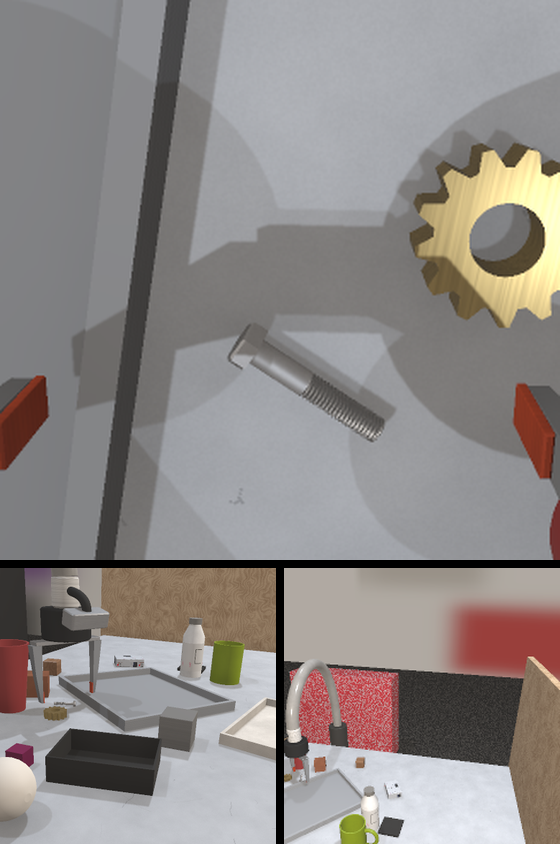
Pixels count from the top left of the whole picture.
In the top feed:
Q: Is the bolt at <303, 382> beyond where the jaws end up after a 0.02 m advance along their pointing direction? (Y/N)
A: N
